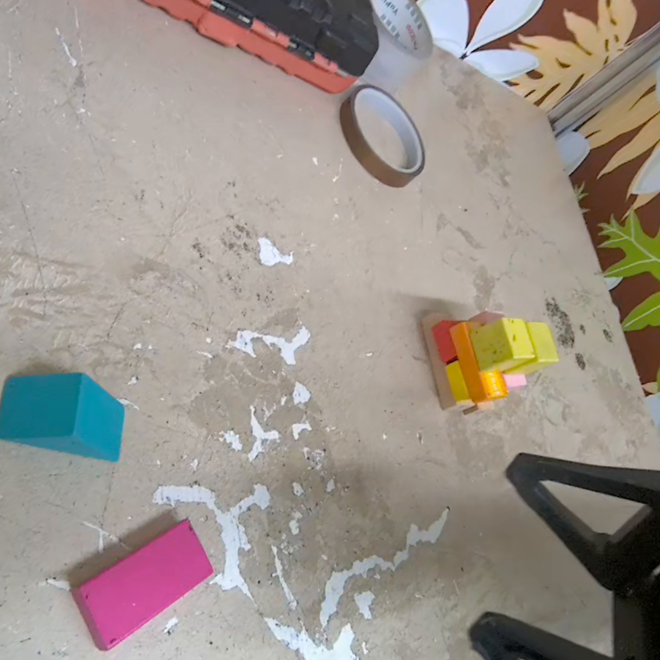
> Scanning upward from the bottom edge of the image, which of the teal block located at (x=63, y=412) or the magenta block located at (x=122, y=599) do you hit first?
the magenta block
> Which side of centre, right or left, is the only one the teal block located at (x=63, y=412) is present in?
left
